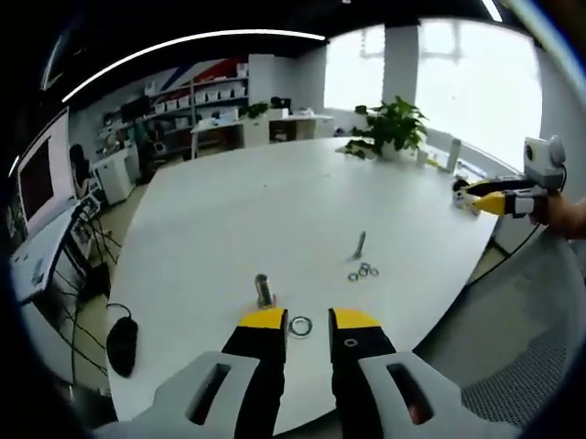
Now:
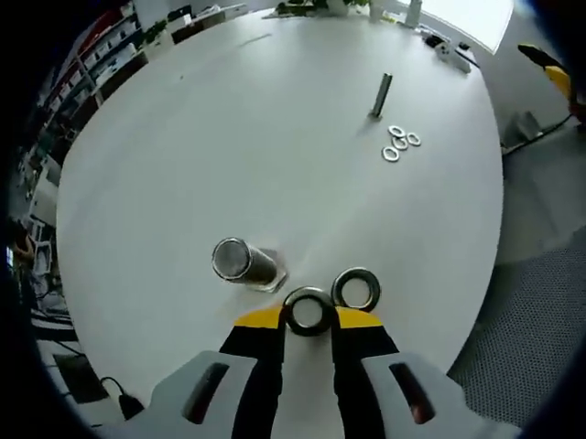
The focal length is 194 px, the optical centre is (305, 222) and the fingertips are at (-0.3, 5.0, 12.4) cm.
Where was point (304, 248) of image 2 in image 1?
[287, 300]
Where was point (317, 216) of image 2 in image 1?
[299, 290]
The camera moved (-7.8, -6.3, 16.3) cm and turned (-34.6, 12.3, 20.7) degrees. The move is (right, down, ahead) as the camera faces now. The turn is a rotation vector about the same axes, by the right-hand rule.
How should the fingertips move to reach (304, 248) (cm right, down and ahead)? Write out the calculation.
Match in image 1: (287, 300)
Lens distortion: too large to triangulate
Depth by eye ≈ 14.0 cm
Right of the camera = (x - centre x) × depth / focal length = (304 - 305) × 14.0 / 194 = -0.1 cm
Down from the camera = (y - centre y) × depth / focal length = (248 - 222) × 14.0 / 194 = 1.9 cm
From the fingertips = (right, down, depth) - fingertips = (-0.1, 1.9, 14.0) - (-0.3, 5.0, 12.4) = (0.2, -3.1, 1.6) cm
Between the fingers? no
